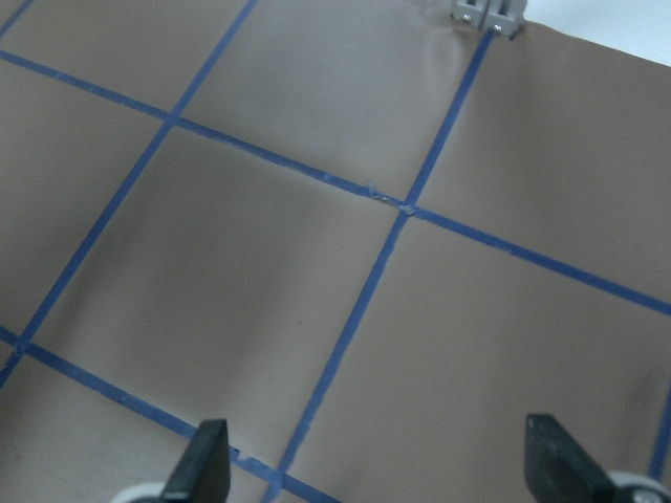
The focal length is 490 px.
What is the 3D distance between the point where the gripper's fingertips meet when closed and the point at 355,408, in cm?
22.0

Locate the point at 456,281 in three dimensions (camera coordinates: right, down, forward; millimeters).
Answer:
(98, 24, 401)

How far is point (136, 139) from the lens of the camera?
46.7cm

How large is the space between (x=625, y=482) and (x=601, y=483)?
0.977 feet

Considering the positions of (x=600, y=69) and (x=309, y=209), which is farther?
(x=600, y=69)

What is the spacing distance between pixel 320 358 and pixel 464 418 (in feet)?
0.39

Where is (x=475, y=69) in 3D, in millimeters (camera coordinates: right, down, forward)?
(133, -176, 472)

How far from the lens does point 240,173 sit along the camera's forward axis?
448 mm

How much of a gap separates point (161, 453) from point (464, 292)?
0.27 metres

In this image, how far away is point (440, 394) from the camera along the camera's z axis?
0.37 metres

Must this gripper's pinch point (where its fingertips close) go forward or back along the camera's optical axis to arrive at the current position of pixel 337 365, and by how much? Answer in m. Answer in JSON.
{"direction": "forward", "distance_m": 0.223}

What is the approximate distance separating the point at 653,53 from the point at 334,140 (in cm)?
31.9

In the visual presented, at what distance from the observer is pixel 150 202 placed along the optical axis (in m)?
0.44

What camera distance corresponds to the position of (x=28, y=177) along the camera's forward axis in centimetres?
46.0

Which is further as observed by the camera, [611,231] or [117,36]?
[117,36]

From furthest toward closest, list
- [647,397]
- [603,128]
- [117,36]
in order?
[117,36] > [603,128] > [647,397]

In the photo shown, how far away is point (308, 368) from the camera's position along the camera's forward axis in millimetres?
383

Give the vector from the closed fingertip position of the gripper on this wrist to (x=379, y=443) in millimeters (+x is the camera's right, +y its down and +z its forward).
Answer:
(19, 85, 202)

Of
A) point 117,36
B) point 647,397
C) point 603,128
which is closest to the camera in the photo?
point 647,397

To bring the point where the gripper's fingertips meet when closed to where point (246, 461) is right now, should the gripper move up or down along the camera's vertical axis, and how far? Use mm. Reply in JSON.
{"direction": "down", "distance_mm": 99}

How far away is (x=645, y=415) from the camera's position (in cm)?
35.8

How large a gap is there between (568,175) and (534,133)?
0.05 meters

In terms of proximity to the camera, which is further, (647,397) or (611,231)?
(611,231)

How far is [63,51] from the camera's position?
0.51 metres

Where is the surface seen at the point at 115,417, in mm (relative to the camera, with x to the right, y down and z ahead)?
(-173, 129, 379)

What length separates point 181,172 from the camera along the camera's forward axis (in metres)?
0.45

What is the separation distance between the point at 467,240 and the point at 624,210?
0.14m
